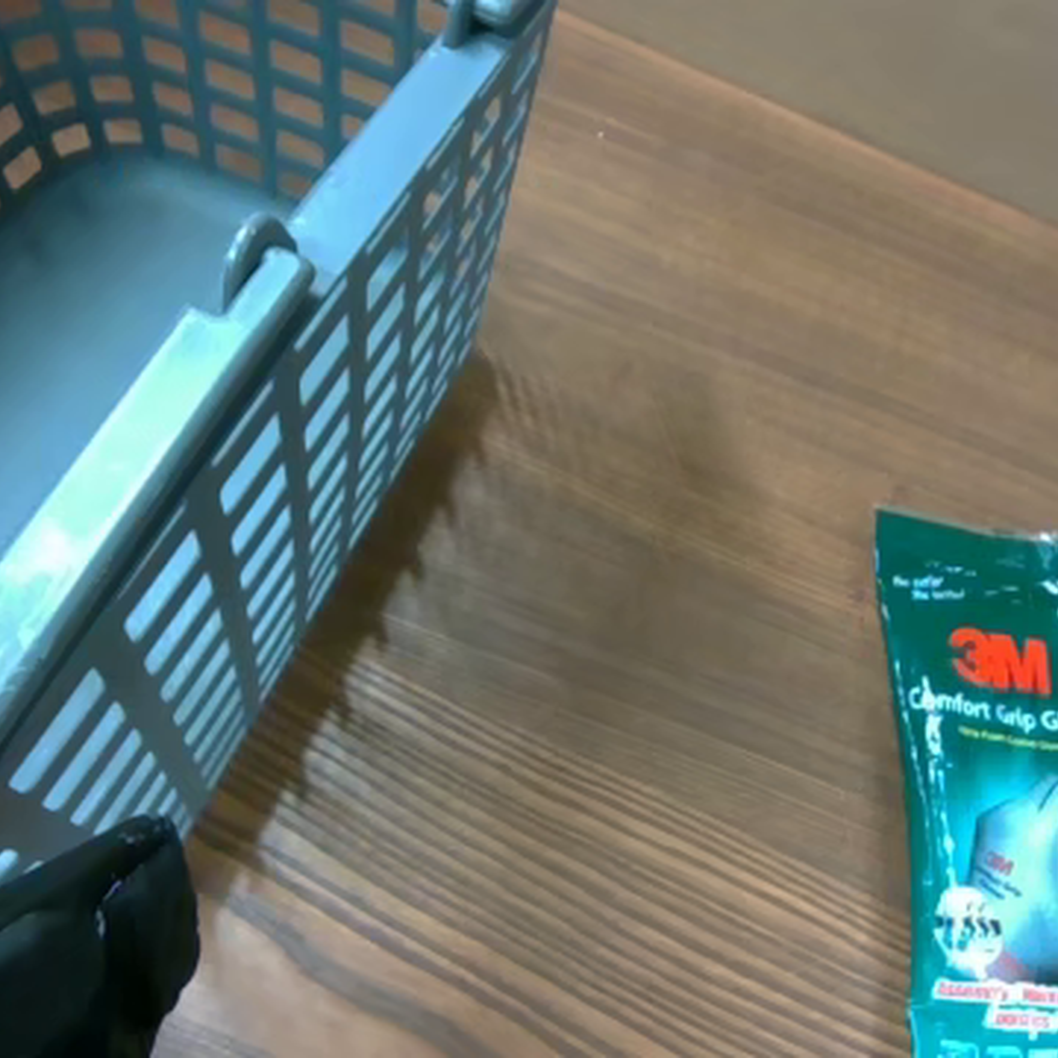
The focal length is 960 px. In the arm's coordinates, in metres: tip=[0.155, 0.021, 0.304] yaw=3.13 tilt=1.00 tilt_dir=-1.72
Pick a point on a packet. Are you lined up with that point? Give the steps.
Packet: pixel (1021, 777)
Spot straight below the gripper: (472, 1024)
Gap right in the picture: about 0.245 m
Gap up in the picture: about 0.110 m
Picture right, in the arm's axes = (cos(yaw), sin(yaw)) = (cos(3.13), sin(3.13)) = (-1.000, 0.012)
Picture up, in the arm's axes = (-sin(yaw), cos(yaw)) = (-0.012, -1.000)
Move = gap right * picture right + gap up * picture up = 0.245 * (-1.000, 0.012) + 0.110 * (-0.012, -1.000) = (-0.246, -0.107) m
New position = tip + move = (0.155, 0.021) + (-0.246, -0.107) = (-0.091, -0.086) m
Length of the move = sqrt((-0.246)^2 + (-0.107)^2) = 0.268 m
Lined up (within 0.02 m)? 0.268 >= 0.02, so no
